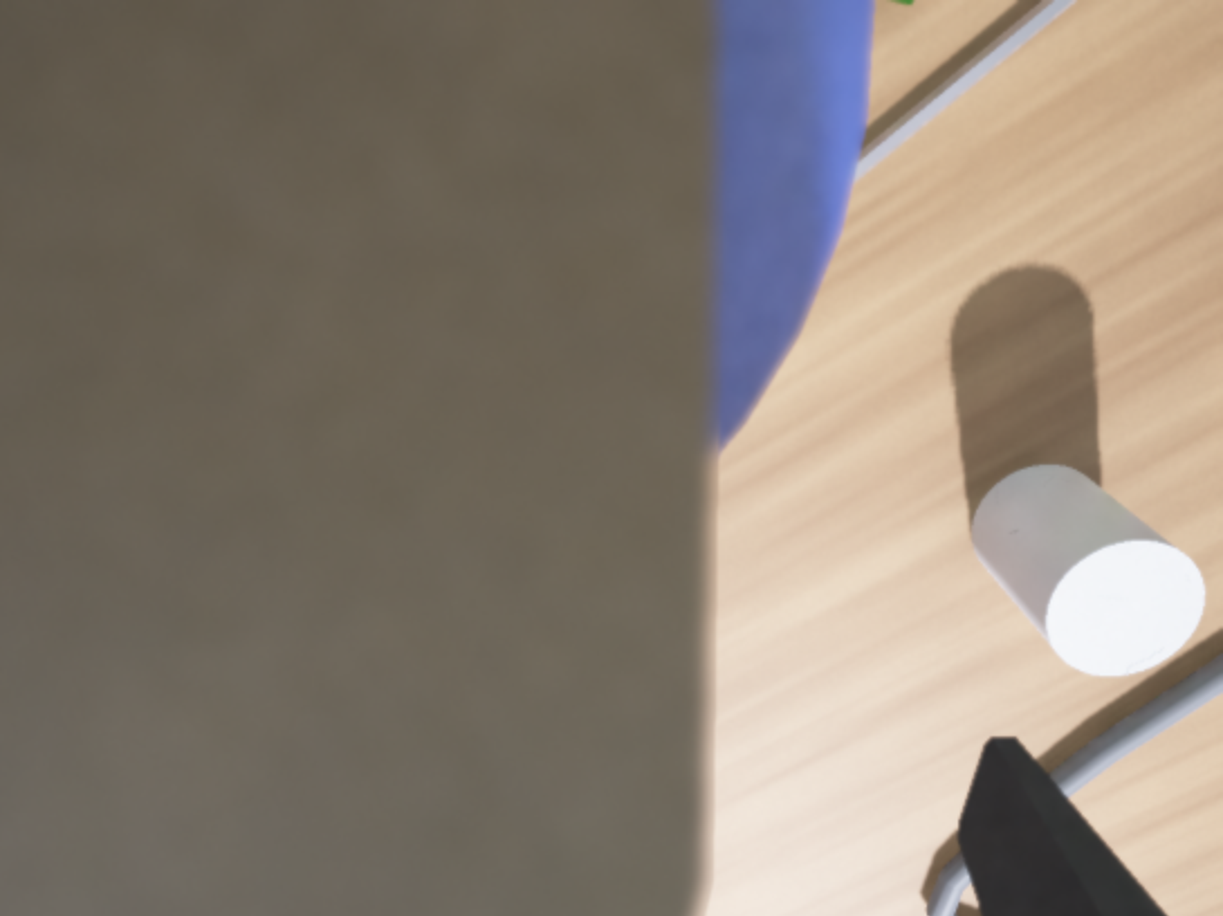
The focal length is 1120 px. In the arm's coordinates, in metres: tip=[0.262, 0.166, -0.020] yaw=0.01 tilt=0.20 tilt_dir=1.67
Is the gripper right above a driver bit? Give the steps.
Driver bit: pixel (959, 84)
Going straight down, the gripper lands at: (531, 532)
Offset right in the picture ≈ 0.059 m
Offset up in the picture ≈ 0.068 m
Picture right, in the arm's axes = (cos(yaw), sin(yaw)) = (cos(0.01), sin(0.01)) = (1.000, 0.010)
Picture up, in the arm's axes = (-sin(yaw), cos(yaw)) = (-0.010, 1.000)
Move = offset right × picture right + offset up × picture up = 0.059 × (1.000, 0.010) + 0.068 × (-0.010, 1.000) = (0.058, 0.069) m
Goal = tip + move = (0.262, 0.166) + (0.058, 0.069) = (0.320, 0.235) m
Length of the move = √(0.058² + 0.069²) = 0.090 m
Lined up (within 0.02 m)? 0.090 ≥ 0.02, so no
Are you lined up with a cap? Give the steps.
Cap: pixel (1087, 571)
Going straight down, the gripper lands at: (531, 532)
Offset right in the picture ≈ 0.076 m
Offset up in the picture ≈ 0.008 m (measured in the arm's xy plane; from this camera angle, the point appears below the landing spot)
Picture right, in the arm's axes = (cos(yaw), sin(yaw)) = (cos(0.01), sin(0.01)) = (1.000, 0.010)
Picture up, in the arm's axes = (-sin(yaw), cos(yaw)) = (-0.010, 1.000)
Move = offset right × picture right + offset up × picture up = 0.076 × (1.000, 0.010) + 0.008 × (-0.010, 1.000) = (0.076, 0.009) m
Goal = tip + move = (0.262, 0.166) + (0.076, 0.009) = (0.338, 0.175) m
Length of the move = √(0.076² + 0.009²) = 0.077 m
Lined up (within 0.02 m)? 0.077 ≥ 0.02, so no
